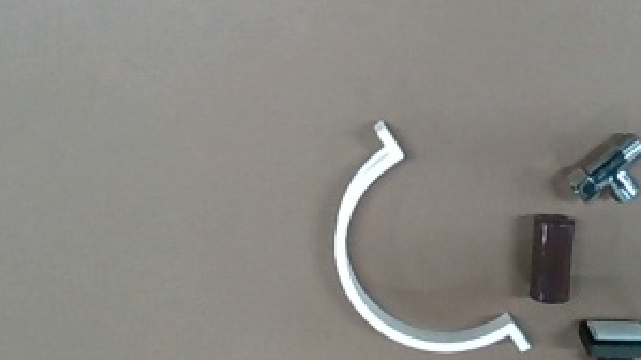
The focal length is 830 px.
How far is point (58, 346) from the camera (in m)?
0.625
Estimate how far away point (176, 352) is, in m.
0.630
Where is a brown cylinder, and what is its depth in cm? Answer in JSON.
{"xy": [552, 249], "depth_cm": 59.7}
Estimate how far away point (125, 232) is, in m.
0.611
